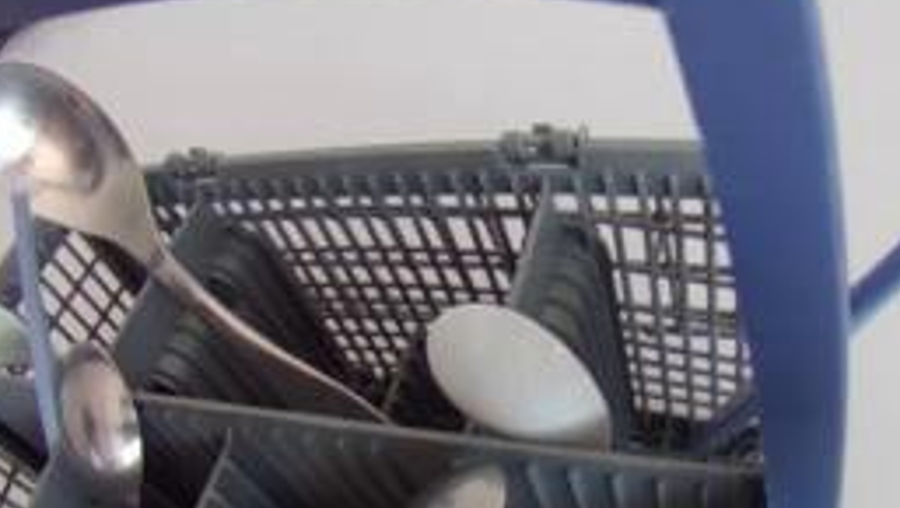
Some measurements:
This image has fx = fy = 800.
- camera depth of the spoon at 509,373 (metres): 0.13
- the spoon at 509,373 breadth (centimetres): 2
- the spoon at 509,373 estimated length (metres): 0.03
